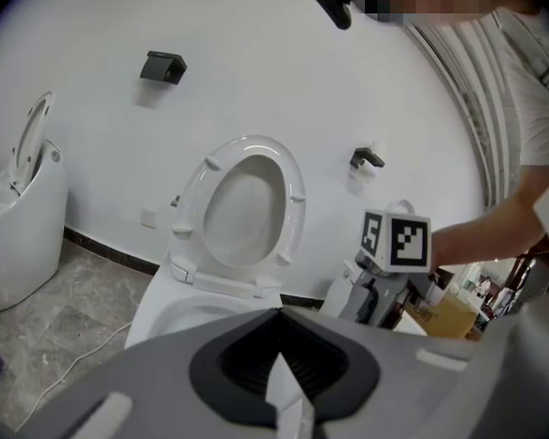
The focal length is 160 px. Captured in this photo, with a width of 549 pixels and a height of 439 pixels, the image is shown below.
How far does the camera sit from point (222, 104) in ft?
1.980

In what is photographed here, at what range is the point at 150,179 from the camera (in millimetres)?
616

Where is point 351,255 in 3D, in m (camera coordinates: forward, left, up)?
(0.999, -0.533, -0.244)

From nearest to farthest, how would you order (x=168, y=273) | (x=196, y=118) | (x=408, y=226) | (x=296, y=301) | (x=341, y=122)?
(x=408, y=226), (x=168, y=273), (x=196, y=118), (x=341, y=122), (x=296, y=301)

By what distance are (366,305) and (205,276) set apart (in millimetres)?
375

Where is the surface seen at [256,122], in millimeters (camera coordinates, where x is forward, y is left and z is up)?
(659, 79, 447)

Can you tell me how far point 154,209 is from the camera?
65.5 centimetres

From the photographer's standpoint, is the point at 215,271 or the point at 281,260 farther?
the point at 281,260

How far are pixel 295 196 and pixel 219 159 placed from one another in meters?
0.231

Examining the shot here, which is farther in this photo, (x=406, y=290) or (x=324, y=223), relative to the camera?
(x=324, y=223)

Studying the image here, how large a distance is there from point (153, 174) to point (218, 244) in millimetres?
527

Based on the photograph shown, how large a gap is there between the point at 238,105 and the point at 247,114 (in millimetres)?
57

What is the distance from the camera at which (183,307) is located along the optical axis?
0.320m

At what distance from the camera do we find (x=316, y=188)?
2.668 ft

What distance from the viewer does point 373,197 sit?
91.2 centimetres

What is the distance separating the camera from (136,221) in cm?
64.6

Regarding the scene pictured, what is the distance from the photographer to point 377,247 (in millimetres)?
157

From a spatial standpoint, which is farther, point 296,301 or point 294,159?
point 296,301

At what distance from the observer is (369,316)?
6.28 inches

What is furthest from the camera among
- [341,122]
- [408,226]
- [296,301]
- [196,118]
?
[296,301]

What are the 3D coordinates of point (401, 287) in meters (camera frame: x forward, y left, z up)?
(0.140, -0.147, -0.075)

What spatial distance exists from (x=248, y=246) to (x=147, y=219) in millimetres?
599

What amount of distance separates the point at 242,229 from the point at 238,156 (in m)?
0.209
